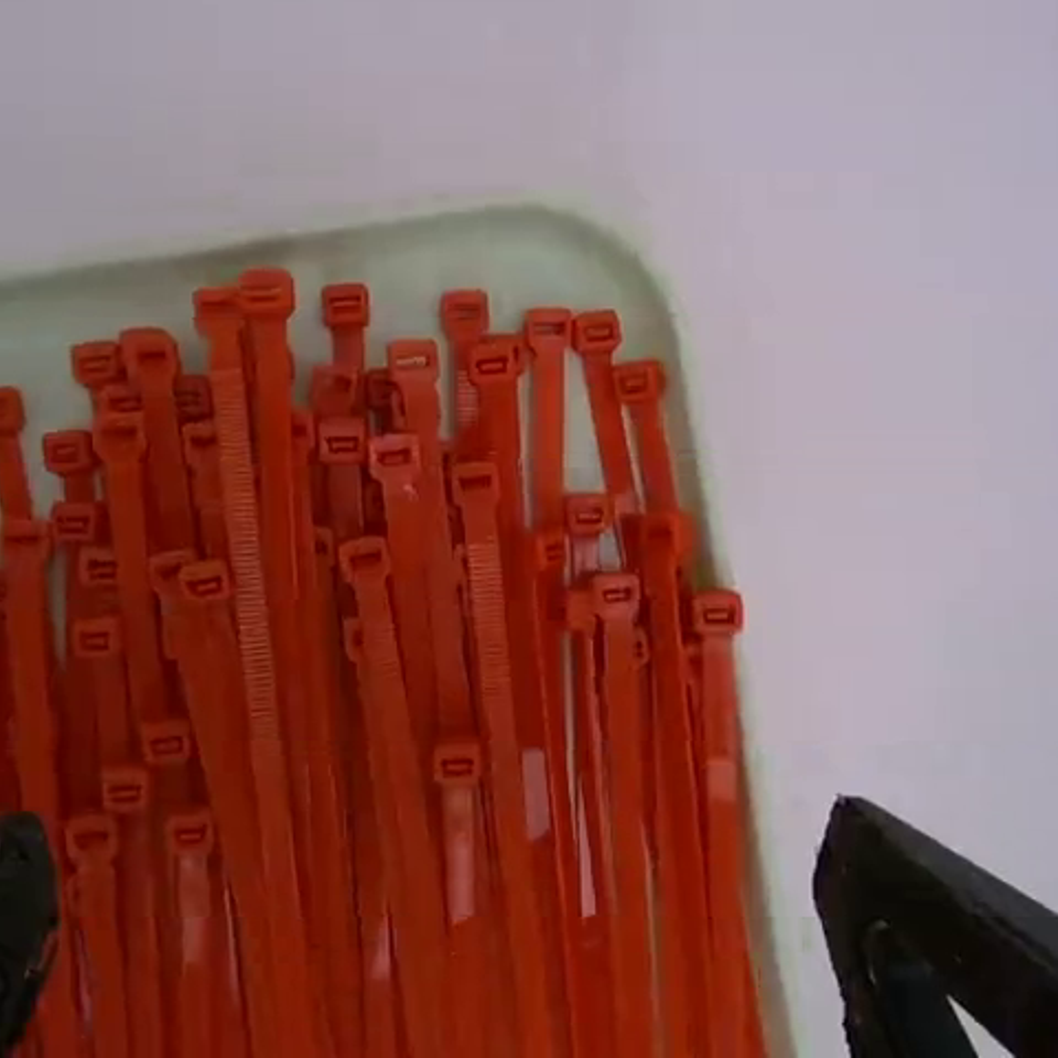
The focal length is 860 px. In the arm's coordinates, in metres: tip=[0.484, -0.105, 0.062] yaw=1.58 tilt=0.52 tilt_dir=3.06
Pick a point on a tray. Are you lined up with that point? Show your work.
Tray: pixel (589, 236)
Going straight down, the gripper lands at: (416, 736)
Error right in the image ≈ 0.035 m
Error up in the image ≈ 0.099 m
Image right, in the arm's axes = (cos(yaw), sin(yaw)) = (cos(1.58), sin(1.58)) = (-0.009, 1.000)
Image up, in the arm's axes = (-sin(yaw), cos(yaw)) = (-1.000, -0.009)
Move = error right × image right + error up × image up = 0.035 × (-0.009, 1.000) + 0.099 × (-1.000, -0.009) = (-0.099, 0.034) m
Goal = tip + move = (0.484, -0.105) + (-0.099, 0.034) = (0.385, -0.071) m
Distance to move = √((-0.099)² + 0.034²) = 0.105 m
Lined up (within 0.02 m)? 0.105 ≥ 0.02, so no
